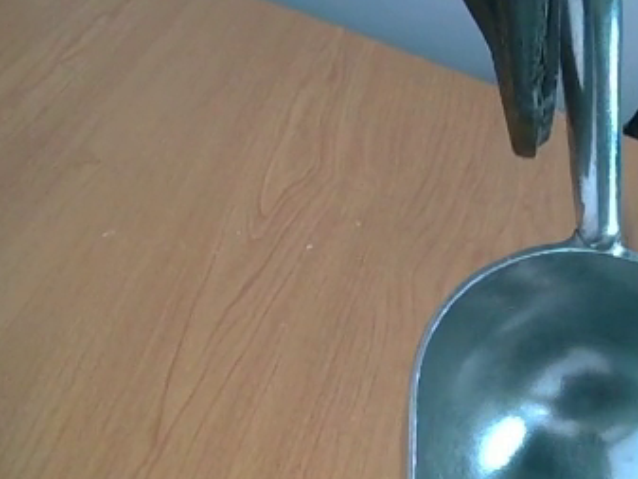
How much distance separates the camera from the surface at (31,82)?
Options: 57 cm | 104 cm
-> 57 cm
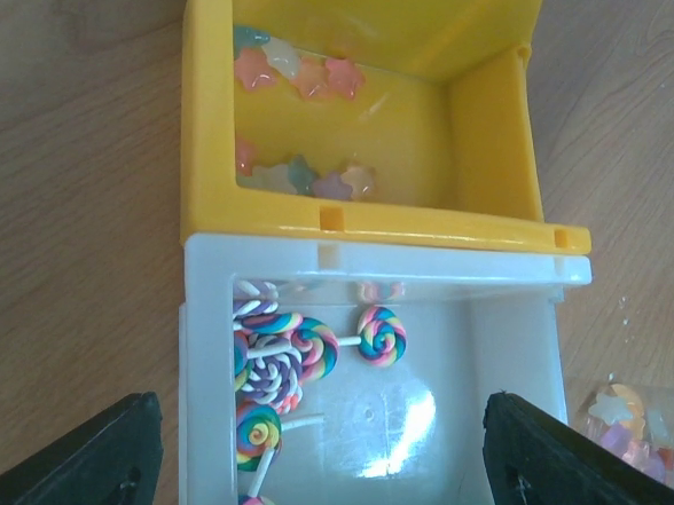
How much distance separates the camera from the surface at (520,426)?
Options: 8 cm | 14 cm | 4 cm | 26 cm
-> 8 cm
